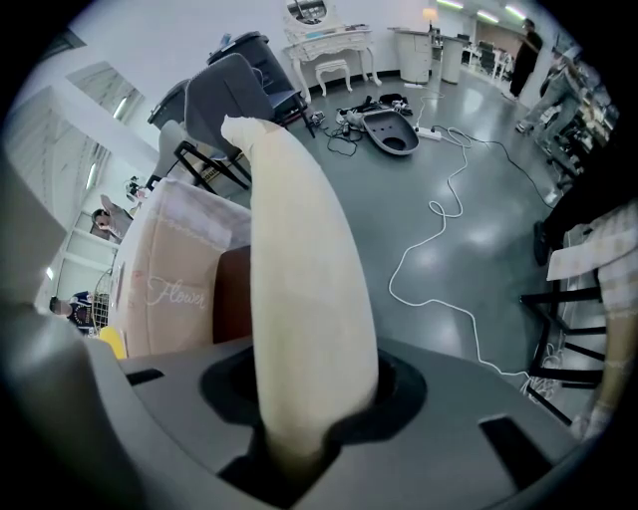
Query: the depth at the spot at pixel (191, 194)? Roughly is fine. Write numbers in words.
Result: Three hundred thirty-one millimetres.
Query: What's the depth to the spot at pixel (361, 145)? Roughly is fine. Write numbers in words.
Result: Nine hundred eleven millimetres.
Query: how far away is the spot at pixel (223, 280) from the camera in this shot
Roughly is fine. Write numbers in words.
Result: Three hundred sixty-seven millimetres.
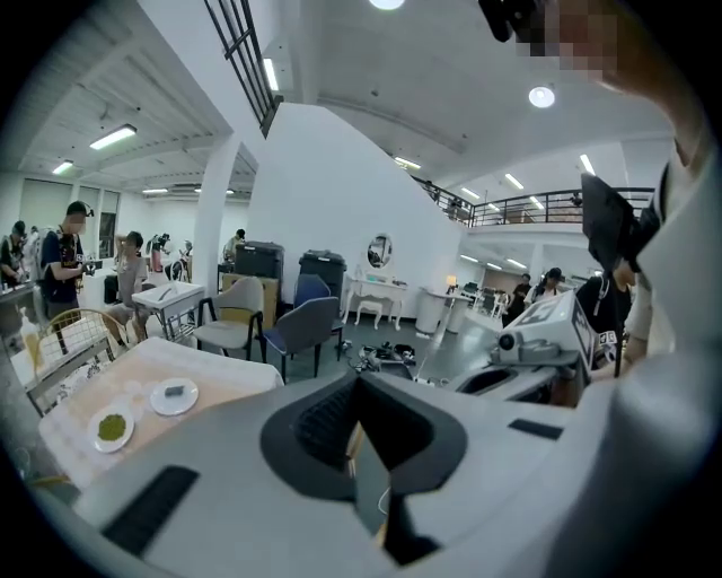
Query: the depth at the spot at pixel (327, 222)? Roughly is fine. Write numbers in words.
Result: Two thousand five hundred seventy-seven millimetres.
Query: What's the depth to the spot at pixel (292, 257)? Roughly is fine. Write numbers in words.
Result: Two thousand five hundred sixty-six millimetres.
Query: how far away is the spot at pixel (465, 245) from the camera in this shot
Roughly is fine. Write numbers in words.
Result: Four thousand seven hundred seventy-nine millimetres.
